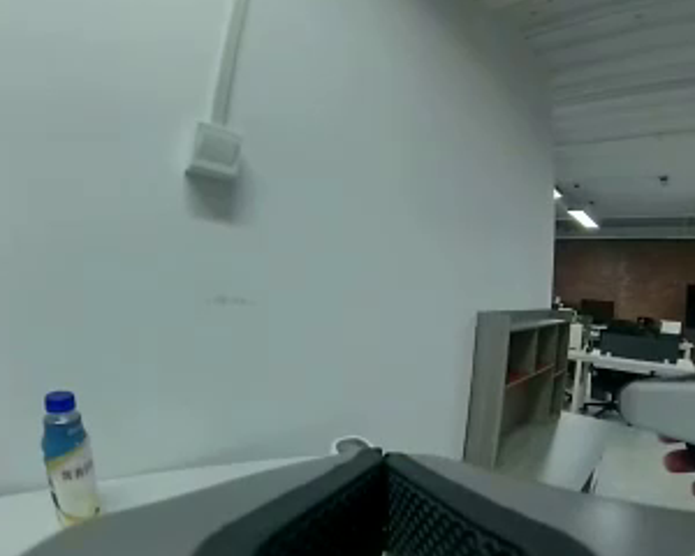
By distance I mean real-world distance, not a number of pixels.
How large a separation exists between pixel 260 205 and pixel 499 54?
147.7 cm

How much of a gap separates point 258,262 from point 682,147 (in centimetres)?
416.1

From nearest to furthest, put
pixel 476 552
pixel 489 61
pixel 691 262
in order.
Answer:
pixel 476 552 < pixel 489 61 < pixel 691 262

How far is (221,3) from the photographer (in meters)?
0.605

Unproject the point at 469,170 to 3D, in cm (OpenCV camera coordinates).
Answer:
(45.1, -40.9, 123.2)

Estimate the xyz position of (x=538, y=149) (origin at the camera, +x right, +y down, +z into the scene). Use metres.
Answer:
(1.074, -0.744, 1.754)

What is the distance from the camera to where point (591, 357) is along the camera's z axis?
3.123 meters

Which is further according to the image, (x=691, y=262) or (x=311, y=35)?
(x=691, y=262)

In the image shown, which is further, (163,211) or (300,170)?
(300,170)

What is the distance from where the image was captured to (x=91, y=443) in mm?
498

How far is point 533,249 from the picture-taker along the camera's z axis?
67.09 inches

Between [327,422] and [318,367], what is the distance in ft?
0.496

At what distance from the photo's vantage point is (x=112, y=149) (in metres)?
0.516

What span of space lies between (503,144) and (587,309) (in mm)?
4912

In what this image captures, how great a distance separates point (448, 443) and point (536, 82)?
2048 millimetres

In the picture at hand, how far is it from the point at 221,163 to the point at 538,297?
1.767 m

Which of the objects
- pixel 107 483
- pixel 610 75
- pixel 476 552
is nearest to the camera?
pixel 476 552

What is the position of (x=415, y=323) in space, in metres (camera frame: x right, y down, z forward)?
(0.208, 0.139, 1.045)

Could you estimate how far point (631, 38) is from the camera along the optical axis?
4.855 feet

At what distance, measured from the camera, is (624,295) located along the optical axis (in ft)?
16.111

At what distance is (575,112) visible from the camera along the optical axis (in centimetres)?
250.8

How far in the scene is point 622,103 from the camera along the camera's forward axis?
2180mm
